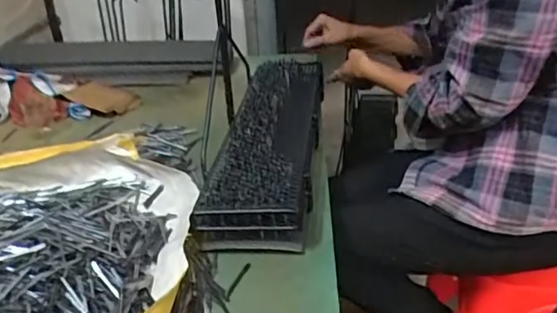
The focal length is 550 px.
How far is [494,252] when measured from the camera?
898 millimetres

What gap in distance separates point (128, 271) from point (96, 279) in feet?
0.16

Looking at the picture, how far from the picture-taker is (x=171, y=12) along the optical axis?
2094mm

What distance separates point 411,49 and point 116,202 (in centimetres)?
75.8

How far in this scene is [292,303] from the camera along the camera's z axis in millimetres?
649

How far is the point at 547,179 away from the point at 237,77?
2.267 ft

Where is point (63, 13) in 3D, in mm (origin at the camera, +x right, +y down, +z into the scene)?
(-868, -577, 2188)

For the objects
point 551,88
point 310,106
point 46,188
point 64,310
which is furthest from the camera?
point 310,106

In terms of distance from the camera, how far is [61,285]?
627mm

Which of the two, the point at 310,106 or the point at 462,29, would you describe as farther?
the point at 310,106

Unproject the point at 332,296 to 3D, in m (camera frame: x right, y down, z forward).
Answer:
(0.065, 0.168, 0.655)

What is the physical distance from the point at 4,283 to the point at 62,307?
0.09m

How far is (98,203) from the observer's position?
2.899 ft

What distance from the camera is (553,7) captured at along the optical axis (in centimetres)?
74.1

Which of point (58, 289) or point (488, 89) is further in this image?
point (488, 89)

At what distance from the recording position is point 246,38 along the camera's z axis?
2.33m

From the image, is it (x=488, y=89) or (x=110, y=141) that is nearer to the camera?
(x=488, y=89)

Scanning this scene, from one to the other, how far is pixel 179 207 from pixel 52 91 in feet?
2.03

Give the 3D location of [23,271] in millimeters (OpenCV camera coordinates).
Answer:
(-308, 140, 651)

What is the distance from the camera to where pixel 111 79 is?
1.44 m

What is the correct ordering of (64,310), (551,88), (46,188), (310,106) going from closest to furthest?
(64,310) → (551,88) → (46,188) → (310,106)

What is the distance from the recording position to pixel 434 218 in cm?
88.6

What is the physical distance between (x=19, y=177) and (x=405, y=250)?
67.4 cm
